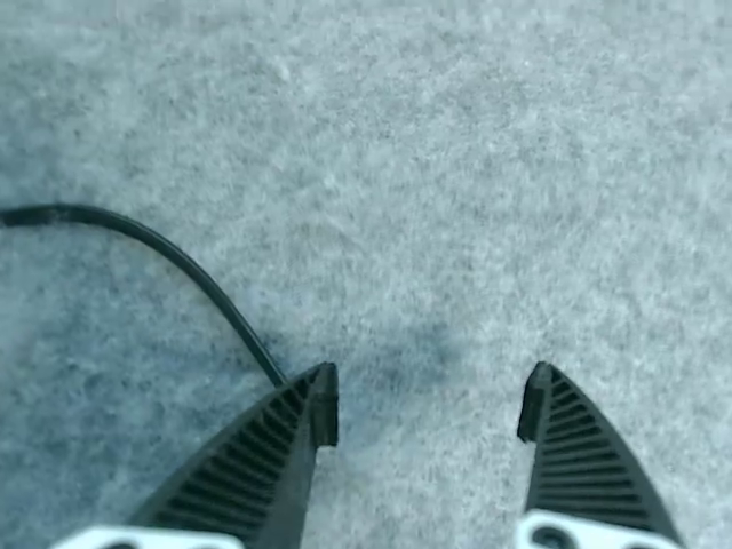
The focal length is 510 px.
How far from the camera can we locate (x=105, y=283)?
13.8cm

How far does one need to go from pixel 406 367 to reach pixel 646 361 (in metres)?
0.072

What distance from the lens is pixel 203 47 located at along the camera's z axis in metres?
0.160

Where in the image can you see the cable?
[173, 257]

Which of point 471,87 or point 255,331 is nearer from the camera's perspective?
point 255,331

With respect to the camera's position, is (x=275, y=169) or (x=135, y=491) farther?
(x=275, y=169)

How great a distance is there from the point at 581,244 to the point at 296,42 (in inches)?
4.32

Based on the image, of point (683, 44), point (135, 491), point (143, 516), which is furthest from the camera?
point (683, 44)

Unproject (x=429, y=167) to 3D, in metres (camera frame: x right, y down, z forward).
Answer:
(0.016, -0.034, 0.160)

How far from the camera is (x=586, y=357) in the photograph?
15.1 centimetres

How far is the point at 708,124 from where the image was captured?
179 mm

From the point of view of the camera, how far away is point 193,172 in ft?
0.490

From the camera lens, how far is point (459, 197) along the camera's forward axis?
0.159 metres

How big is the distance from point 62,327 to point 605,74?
0.186 m

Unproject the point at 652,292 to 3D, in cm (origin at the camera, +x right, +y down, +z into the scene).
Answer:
(8.4, 0.5, 15.9)

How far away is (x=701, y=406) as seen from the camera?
0.152m

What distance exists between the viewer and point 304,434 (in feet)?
0.327

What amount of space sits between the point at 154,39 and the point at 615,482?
0.168 meters
